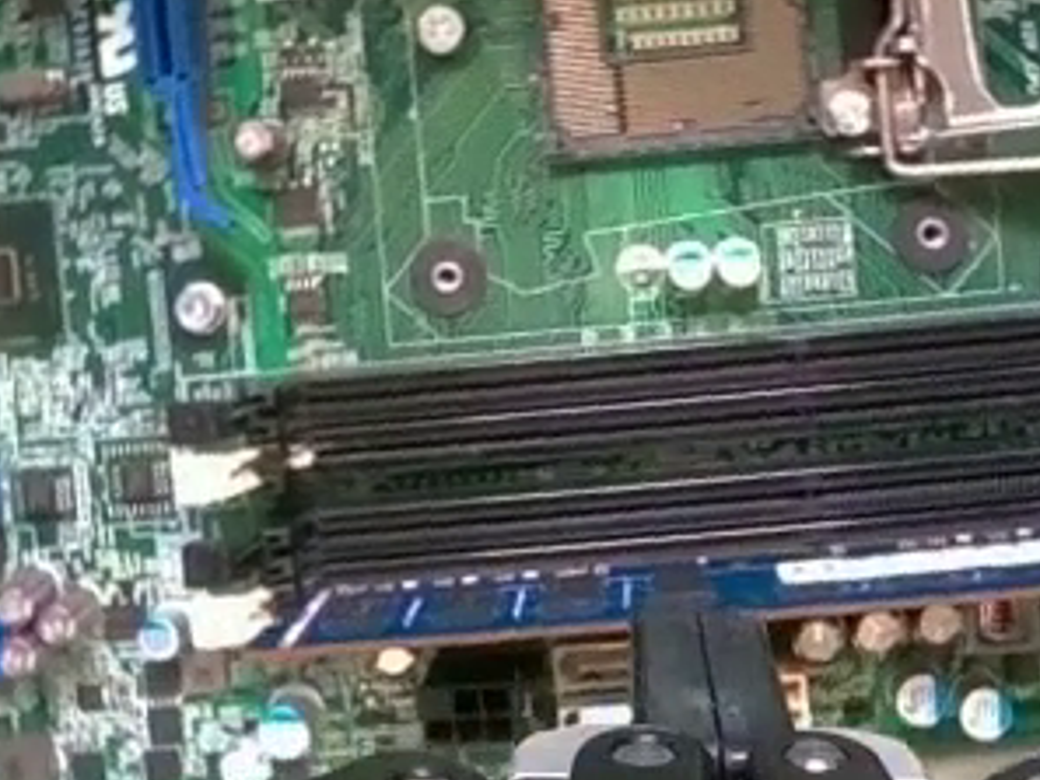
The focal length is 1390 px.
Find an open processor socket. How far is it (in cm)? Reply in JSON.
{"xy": [681, 12], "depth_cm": 21.3}
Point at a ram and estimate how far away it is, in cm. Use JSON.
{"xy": [530, 606], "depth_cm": 19.7}
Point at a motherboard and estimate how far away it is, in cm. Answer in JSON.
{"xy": [428, 183], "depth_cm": 21.5}
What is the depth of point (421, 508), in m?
0.211
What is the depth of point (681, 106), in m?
0.212
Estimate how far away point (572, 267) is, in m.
0.215
